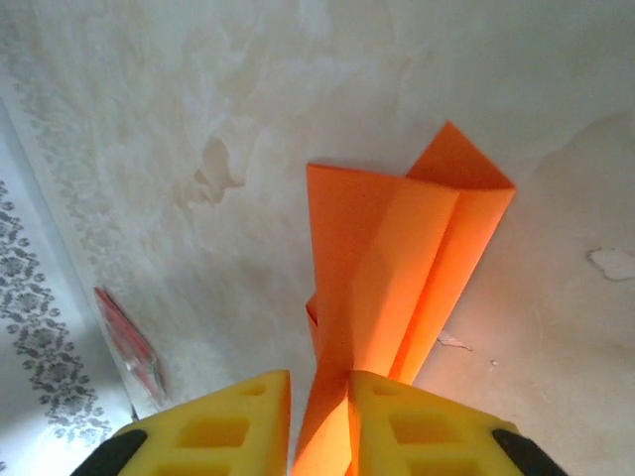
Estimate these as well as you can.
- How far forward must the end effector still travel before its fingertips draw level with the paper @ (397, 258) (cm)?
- 2.4 cm forward.
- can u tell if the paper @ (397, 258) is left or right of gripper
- Right for the paper @ (397, 258).
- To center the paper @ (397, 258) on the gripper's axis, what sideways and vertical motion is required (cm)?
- Move 2.1 cm right and 2.3 cm up.
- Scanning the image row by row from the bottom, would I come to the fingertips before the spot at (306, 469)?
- No.
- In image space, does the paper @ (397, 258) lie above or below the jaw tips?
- The paper @ (397, 258) appears above the jaw tips in the shot.
